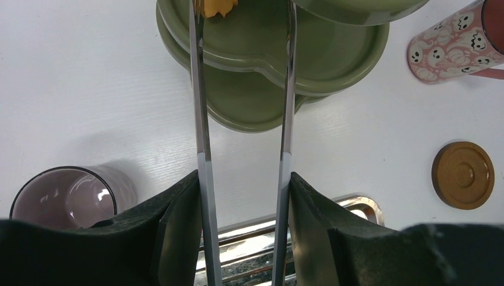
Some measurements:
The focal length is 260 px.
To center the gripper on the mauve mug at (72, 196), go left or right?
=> left
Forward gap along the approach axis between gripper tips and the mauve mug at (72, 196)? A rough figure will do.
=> about 6 centimeters
